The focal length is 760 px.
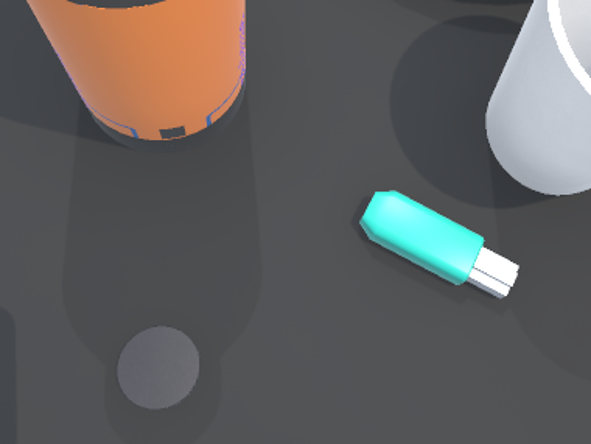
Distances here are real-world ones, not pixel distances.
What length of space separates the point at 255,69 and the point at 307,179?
0.046 metres

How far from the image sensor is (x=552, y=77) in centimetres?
19.7

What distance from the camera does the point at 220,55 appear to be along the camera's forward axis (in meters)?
0.215

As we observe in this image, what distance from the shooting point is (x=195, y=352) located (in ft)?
0.837

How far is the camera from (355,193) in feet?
0.891

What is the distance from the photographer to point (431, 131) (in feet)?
0.913

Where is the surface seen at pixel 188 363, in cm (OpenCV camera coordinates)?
(-3.3, 4.4, 25.4)

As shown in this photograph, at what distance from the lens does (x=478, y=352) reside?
262 mm

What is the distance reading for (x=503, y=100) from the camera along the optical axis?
0.248 metres

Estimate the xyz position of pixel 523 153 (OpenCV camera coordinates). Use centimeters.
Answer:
(7.7, -2.3, 25.0)

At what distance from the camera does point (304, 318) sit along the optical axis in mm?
261
